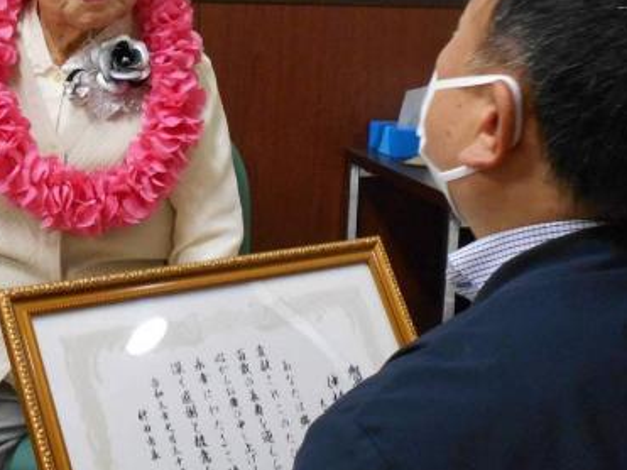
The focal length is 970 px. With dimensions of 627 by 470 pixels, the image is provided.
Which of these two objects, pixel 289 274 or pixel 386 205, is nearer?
pixel 289 274

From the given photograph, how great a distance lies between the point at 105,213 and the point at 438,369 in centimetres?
91

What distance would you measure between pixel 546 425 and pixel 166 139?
38.8 inches

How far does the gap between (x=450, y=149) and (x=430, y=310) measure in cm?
170

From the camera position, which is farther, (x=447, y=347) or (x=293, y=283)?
(x=293, y=283)

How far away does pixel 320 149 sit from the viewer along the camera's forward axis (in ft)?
7.25

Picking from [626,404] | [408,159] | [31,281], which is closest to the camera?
[626,404]

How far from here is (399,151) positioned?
2.10 meters

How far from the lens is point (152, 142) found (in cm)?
144

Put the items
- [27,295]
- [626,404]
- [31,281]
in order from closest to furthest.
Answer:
[626,404] < [27,295] < [31,281]

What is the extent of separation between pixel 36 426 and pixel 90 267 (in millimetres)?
488

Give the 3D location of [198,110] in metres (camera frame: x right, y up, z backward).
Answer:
(-0.18, 0.20, -1.51)

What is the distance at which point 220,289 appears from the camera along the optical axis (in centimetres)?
118

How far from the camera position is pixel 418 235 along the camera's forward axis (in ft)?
7.72

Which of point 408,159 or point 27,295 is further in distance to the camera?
point 408,159

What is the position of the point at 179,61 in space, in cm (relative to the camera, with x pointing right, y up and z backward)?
(-21, 27, -150)

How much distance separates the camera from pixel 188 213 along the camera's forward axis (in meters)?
1.52

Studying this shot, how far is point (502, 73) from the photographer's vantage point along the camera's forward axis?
66 cm

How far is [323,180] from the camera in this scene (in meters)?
2.24

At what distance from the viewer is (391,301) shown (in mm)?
1282

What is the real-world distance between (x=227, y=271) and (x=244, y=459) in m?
0.22

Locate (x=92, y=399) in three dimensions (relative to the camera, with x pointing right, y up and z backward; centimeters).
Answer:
(-24, -18, -107)

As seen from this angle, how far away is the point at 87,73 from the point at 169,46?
14 centimetres
